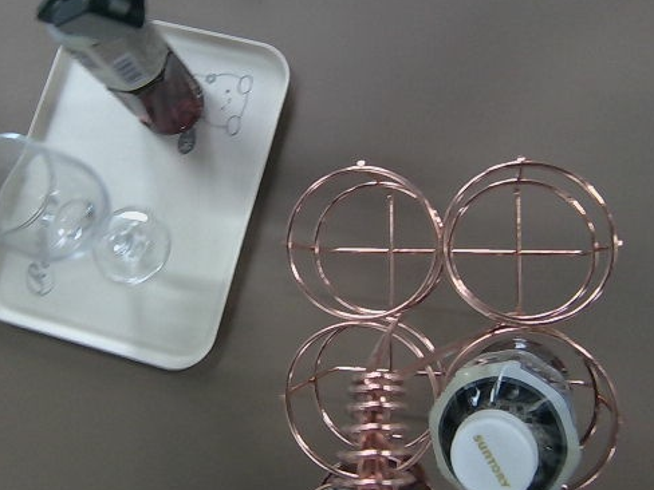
Depth of the spot at (150, 417) from the viewer in millimeters? Leave out the unit.
=> 526
Where along the depth axis is the spot at (10, 382), counting from the camera in millimeters? Leave out the unit.
=> 539
How far is the spot at (487, 273) from where the picture was taken in millimeters? Leave out the unit.
=> 528
Where along the depth axis is the spot at (335, 423), counting from the camera in millimeters? Leave out the unit.
=> 514
Give me the depth of the spot at (564, 141). (in millimeters) Leave out the unit.
=> 544
the camera and the spot at (99, 328) less than 400 mm apart? Reply YES or NO.
=> NO
In this image, is the spot at (32, 12) over 1200 mm away from the camera? Reply YES or NO.
=> NO
